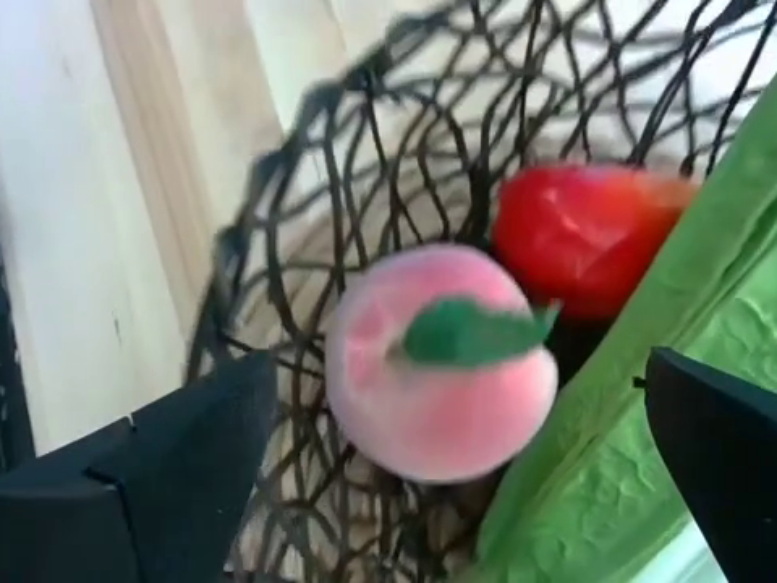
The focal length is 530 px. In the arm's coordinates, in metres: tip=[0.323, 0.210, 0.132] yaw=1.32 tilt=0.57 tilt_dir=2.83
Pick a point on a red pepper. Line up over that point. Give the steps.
Red pepper: at (594, 235)
Going straight down, the gripper lands at: (453, 389)
Offset right in the picture ≈ 0.056 m
Offset up in the picture ≈ 0.057 m
Picture right, in the arm's axes = (cos(yaw), sin(yaw)) = (cos(1.32), sin(1.32)) = (0.248, 0.969)
Picture up, in the arm's axes = (-sin(yaw), cos(yaw)) = (-0.969, 0.248)
Move = offset right * picture right + offset up * picture up = 0.056 * (0.248, 0.969) + 0.057 * (-0.969, 0.248) = (-0.041, 0.068) m
Goal = tip + move = (0.323, 0.210) + (-0.041, 0.068) = (0.282, 0.278) m
Distance to move = sqrt((-0.041)^2 + 0.068^2) = 0.079 m
Already lined up (within 0.02 m)? 0.079 >= 0.02, so no
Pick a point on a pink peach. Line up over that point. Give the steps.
Pink peach: at (441, 381)
Going straight down, the gripper lands at: (453, 389)
Offset right in the picture ≈ -0.004 m
Offset up in the picture ≈ 0.002 m
Picture right, in the arm's axes = (cos(yaw), sin(yaw)) = (cos(1.32), sin(1.32)) = (0.248, 0.969)
Picture up, in the arm's axes = (-sin(yaw), cos(yaw)) = (-0.969, 0.248)
Move = offset right * picture right + offset up * picture up = -0.004 * (0.248, 0.969) + 0.002 * (-0.969, 0.248) = (-0.003, -0.003) m
Goal = tip + move = (0.323, 0.210) + (-0.003, -0.003) = (0.320, 0.207) m
Distance to move = sqrt((-0.003)^2 + (-0.003)^2) = 0.004 m
Already lined up (within 0.02 m)? 0.004 < 0.02, so yes
